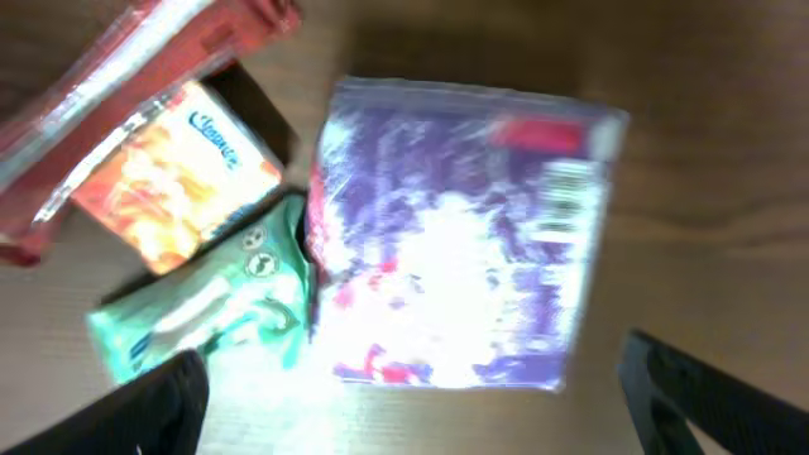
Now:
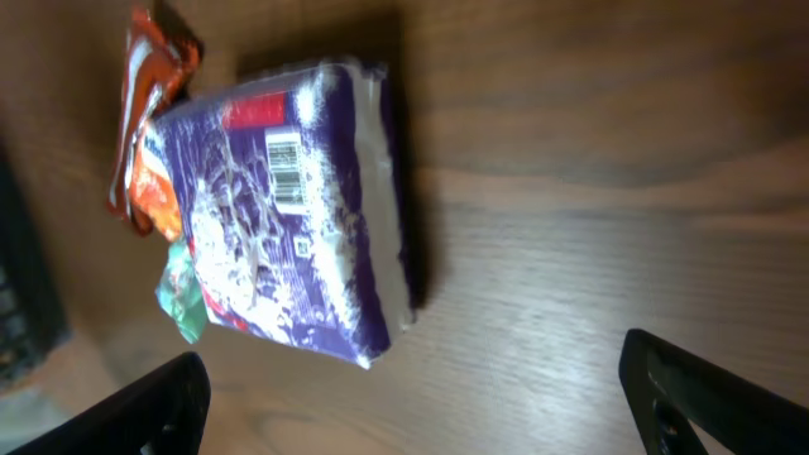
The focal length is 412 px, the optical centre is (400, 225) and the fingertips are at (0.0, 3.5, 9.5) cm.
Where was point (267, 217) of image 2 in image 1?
[522, 244]
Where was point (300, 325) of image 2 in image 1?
[503, 358]
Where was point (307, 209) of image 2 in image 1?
[573, 238]
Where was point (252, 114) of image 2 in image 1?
[537, 137]
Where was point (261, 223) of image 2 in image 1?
[519, 250]
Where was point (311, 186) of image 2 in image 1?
[584, 216]
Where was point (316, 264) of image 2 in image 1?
[561, 292]
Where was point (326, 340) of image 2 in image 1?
[528, 370]
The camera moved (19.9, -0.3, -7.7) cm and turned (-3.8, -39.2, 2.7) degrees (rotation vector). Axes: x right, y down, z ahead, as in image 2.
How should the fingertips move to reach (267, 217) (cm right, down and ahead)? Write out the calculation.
Same point in image 1: (522, 244)
Lens distortion: small
Without the rotation = (522, 244) rotated by (3.8, 39.2, -2.7) degrees = (1004, 199)
Shift in x = 1004 − 267 = 737 px
Pixels from centre = 1004 − 400 = 604 px
Depth = (focal length × move right − pixels from centre × move ahead) ÷ shift = (412 × 19.9 − 604 × (-7.7)) ÷ 737 = (8198.8 − (-4650.8)) ÷ 737 = 12849.6 ÷ 737 = 17.4 cm
Right of the camera = (x − centre x) × depth ÷ focal length = (267 − 400) × 17.4 ÷ 412 = -5.6 cm
Down from the camera = (y − centre y) × depth ÷ focal length = (217 − 225) × 17.4 ÷ 412 = -0.3 cm
Offset = (right, down, depth) − fingertips = (-5.6, -0.3, 17.4) − (0.0, 3.5, 9.5) = (-5.6, -3.8, 7.9) cm
Would closing now pinch that exact spot? no
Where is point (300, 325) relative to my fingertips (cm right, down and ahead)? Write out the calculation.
Same point in image 1: (503, 358)
Lens distortion: small
Without the rotation = (503, 358) rotated by (3.8, 39.2, -2.7) degrees = (953, 382)
Shift in x = 953 − 300 = 653 px
Pixels from centre = 953 − 400 = 553 px
Depth = (focal length × move right − pixels from centre × move ahead) ÷ shift = (412 × 19.9 − 553 × (-7.7)) ÷ 653 = (8198.8 − (-4258.1)) ÷ 653 = 12456.9 ÷ 653 = 19.1 cm
Right of the camera = (x − centre x) × depth ÷ focal length = (300 − 400) × 19.1 ÷ 412 = -4.6 cm
Down from the camera = (y − centre y) × depth ÷ focal length = (325 − 225) × 19.1 ÷ 412 = 4.6 cm
Offset = (right, down, depth) − fingertips = (-4.6, 4.6, 19.1) − (0.0, 3.5, 9.5) = (-4.6, 1.1, 9.6) cm
Would closing now pinch that exact spot? no
